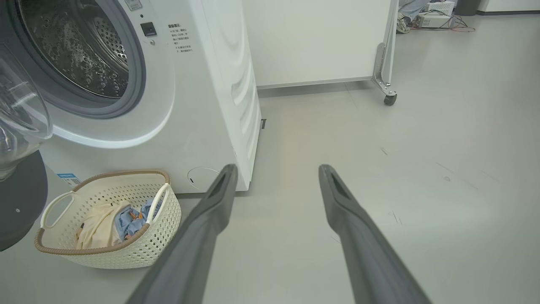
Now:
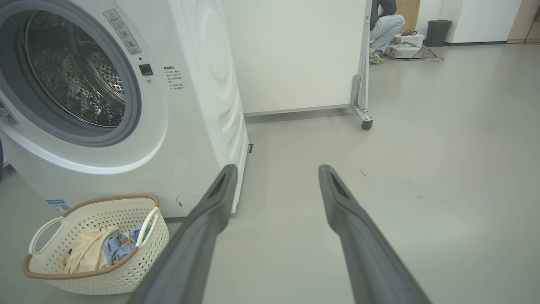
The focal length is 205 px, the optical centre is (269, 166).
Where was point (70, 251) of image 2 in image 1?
[82, 225]
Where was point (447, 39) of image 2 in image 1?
[480, 8]
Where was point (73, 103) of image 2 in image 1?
[77, 73]
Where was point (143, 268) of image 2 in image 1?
[155, 245]
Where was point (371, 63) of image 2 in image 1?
[397, 31]
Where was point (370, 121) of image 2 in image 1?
[394, 96]
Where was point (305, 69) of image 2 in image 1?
[324, 36]
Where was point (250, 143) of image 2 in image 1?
[263, 118]
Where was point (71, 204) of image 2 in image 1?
[82, 178]
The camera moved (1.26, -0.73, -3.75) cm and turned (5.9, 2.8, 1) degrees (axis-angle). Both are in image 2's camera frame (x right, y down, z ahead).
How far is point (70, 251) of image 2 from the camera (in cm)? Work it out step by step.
Match in image 1: (82, 225)
Lens distortion: too large to triangulate
Depth ≈ 51.5 cm
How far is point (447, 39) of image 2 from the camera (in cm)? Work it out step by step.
Match in image 1: (480, 8)
Lens distortion: too large to triangulate
Depth ≈ 233.0 cm
